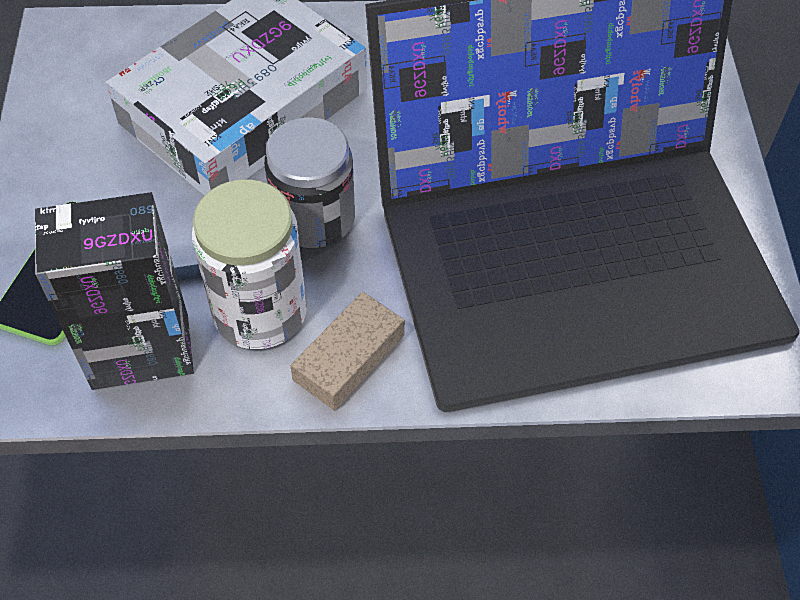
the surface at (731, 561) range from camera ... 152cm
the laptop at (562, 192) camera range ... 108cm
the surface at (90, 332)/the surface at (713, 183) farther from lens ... The surface at (713, 183)
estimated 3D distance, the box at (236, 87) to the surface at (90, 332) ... 32cm
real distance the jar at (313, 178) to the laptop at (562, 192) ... 27cm
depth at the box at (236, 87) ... 109cm
